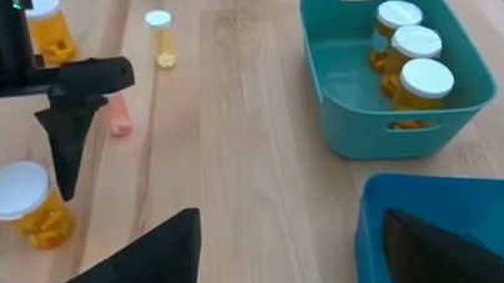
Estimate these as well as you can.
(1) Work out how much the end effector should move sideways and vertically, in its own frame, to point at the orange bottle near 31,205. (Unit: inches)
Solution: Go 6.4 in to the left and 2.9 in down.
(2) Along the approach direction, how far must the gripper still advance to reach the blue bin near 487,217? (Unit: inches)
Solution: About 7.2 in, forward only.
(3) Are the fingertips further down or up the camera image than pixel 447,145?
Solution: In the camera image, the fingertips appear further down.
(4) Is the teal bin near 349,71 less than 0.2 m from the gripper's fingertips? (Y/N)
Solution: N.
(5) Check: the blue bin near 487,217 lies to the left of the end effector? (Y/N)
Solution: N.
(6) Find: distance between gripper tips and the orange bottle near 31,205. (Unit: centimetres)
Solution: It measures 23.3 cm.
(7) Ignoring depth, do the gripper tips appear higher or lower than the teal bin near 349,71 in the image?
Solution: In the image, the gripper tips appear lower than the teal bin near 349,71.
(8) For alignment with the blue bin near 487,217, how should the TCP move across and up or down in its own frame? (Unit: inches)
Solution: In the tool frame, pointing the fingers straight at the blue bin near 487,217 calls for a shift of 6.9 in to the right and 4.0 in down.
